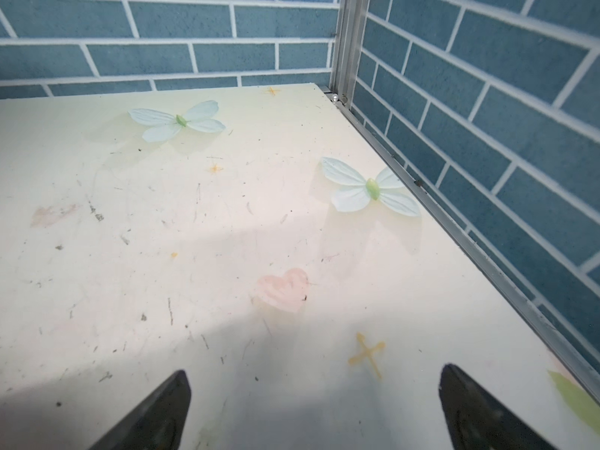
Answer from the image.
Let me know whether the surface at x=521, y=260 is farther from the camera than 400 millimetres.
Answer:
no
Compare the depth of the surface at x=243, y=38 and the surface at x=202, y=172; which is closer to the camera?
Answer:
the surface at x=202, y=172
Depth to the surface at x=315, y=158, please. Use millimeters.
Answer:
approximately 294 millimetres
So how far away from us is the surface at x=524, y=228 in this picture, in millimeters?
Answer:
approximately 240 millimetres
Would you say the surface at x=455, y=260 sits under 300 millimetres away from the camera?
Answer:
yes
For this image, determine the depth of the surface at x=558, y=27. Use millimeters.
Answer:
approximately 194 millimetres
